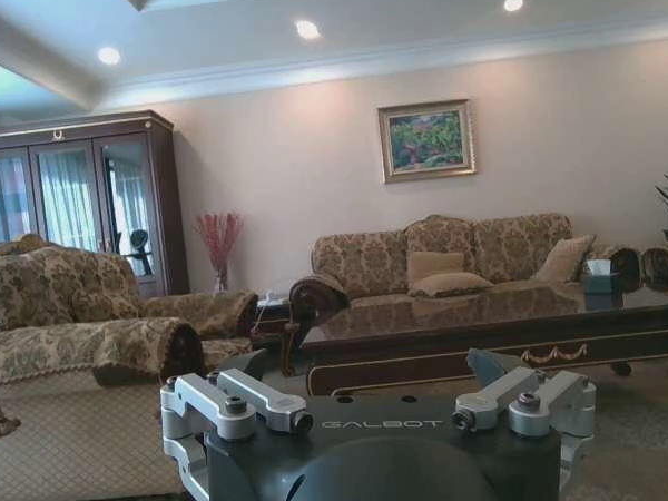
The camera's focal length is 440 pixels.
camera to the spot at (409, 85) distance pls About 12.4 ft from the camera.
camera to the spot at (94, 216) distance pls About 11.5 ft from the camera.
camera to the spot at (337, 235) distance pls About 11.7 ft from the camera.
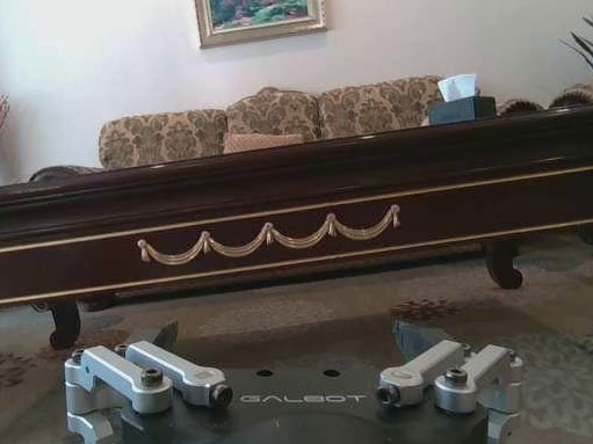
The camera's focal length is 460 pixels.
camera to the spot at (381, 96) distance pls About 8.5 ft from the camera.
camera to the spot at (491, 296) distance pls About 4.9 ft from the camera.
camera to the spot at (561, 330) distance pls About 3.8 ft from the camera.
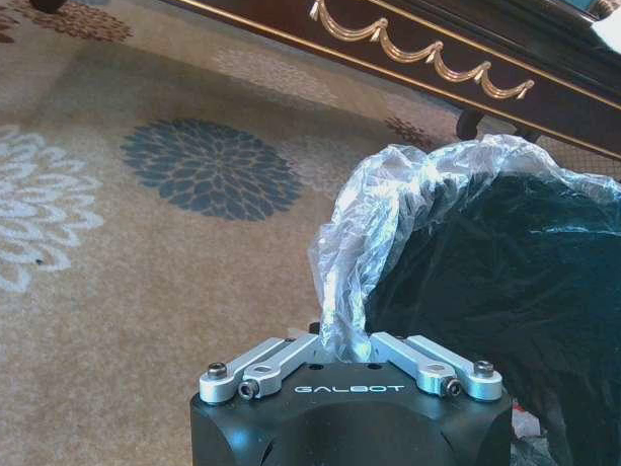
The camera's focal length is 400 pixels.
camera to the spot at (431, 78) distance pls About 2.3 ft from the camera.
camera to the spot at (169, 419) distance pls About 1.4 ft from the camera.
camera to the spot at (178, 451) distance pls About 1.4 ft from the camera.
